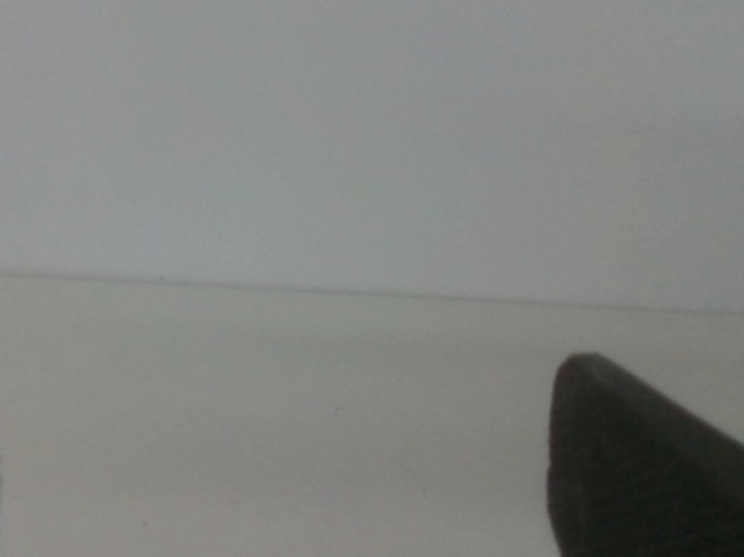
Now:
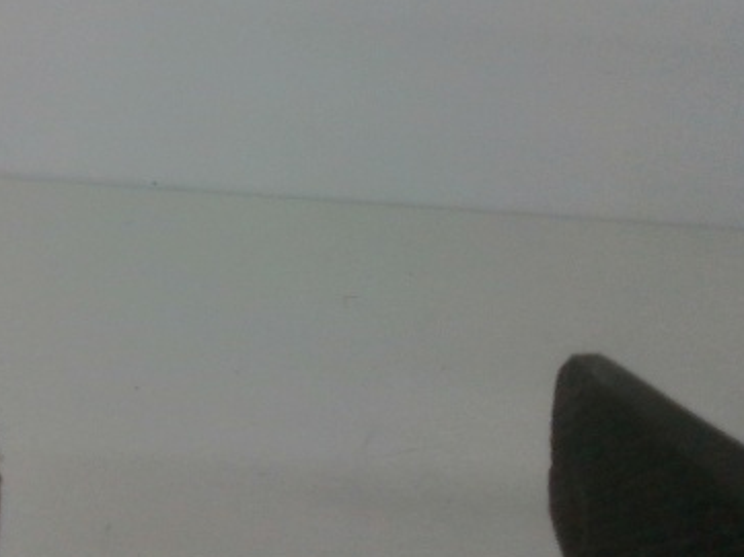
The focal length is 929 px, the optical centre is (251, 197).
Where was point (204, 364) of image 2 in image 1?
[215, 489]
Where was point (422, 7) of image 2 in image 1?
[414, 123]
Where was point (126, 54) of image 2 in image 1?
[135, 169]
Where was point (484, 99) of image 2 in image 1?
[474, 201]
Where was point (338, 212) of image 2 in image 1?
[338, 300]
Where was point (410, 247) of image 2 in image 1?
[405, 339]
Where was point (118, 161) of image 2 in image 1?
[130, 259]
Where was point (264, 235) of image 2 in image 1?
[269, 331]
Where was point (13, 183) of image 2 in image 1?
[33, 279]
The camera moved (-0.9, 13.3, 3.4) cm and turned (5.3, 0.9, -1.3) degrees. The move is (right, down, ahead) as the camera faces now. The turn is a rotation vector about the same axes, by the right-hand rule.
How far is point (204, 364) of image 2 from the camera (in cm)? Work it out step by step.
Match in image 1: (215, 489)
Lens distortion: small
Without the rotation = (215, 489) rotated by (-5.3, -0.9, 1.3) degrees = (191, 586)
Disparity in y = 586 − 364 = 222 px
Pixels from centre = 586 − 197 = 389 px
Depth = (focal length × move down − pixels from centre × move ahead) / disparity = (929 × 13.3 − 389 × 3.4) / 222 = (12355.7 − 1322.6) / 222 = 11033.1 / 222 = 49.7 cm
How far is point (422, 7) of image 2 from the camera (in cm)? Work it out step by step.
Match in image 1: (414, 123)
Lens distortion: small
Without the rotation = (414, 123) rotated by (-5.3, -0.9, 1.3) degrees = (399, 213)
Disparity in y = 213 − 7 = 206 px
Pixels from centre = 213 − 197 = 16 px
Depth = (focal length × move down − pixels from centre × move ahead) / disparity = (929 × 13.3 − 16 × 3.4) / 206 = (12355.7 − 54.4) / 206 = 12301.3 / 206 = 59.7 cm
